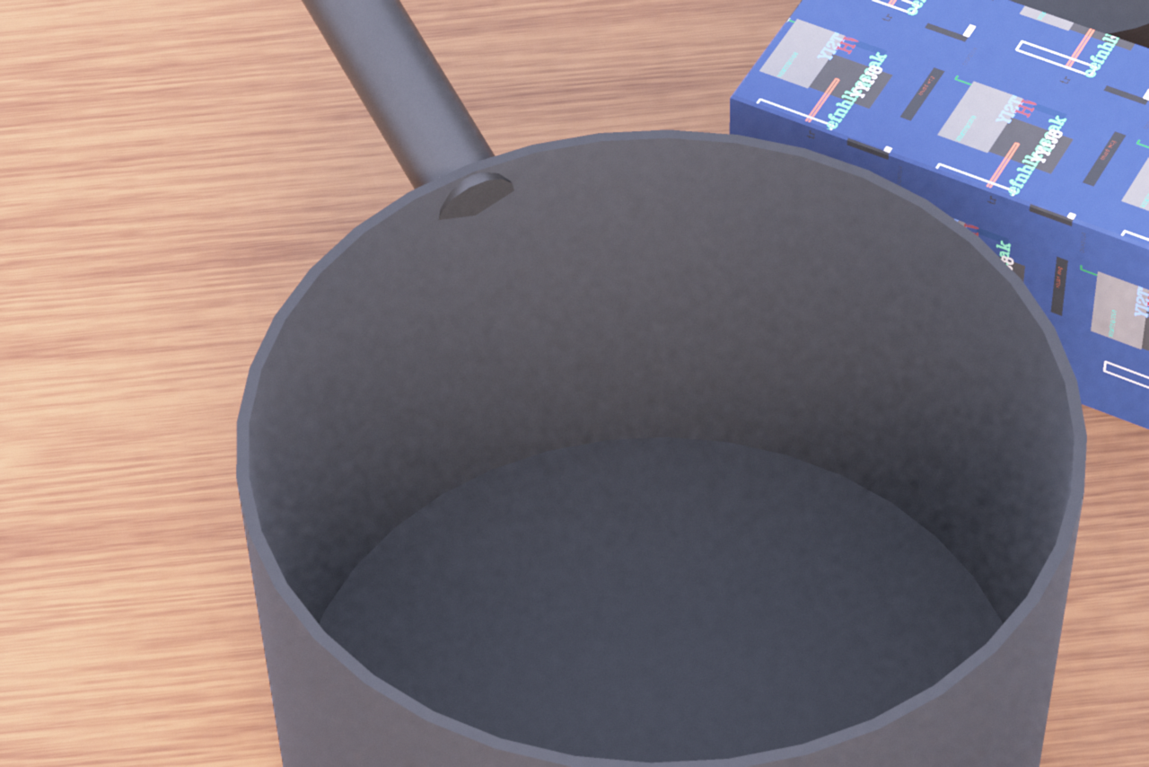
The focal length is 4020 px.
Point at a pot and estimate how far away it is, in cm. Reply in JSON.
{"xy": [652, 459], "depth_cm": 108.4}
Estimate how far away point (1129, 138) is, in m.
1.07
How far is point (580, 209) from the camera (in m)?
1.02
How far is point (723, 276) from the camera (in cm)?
104.2
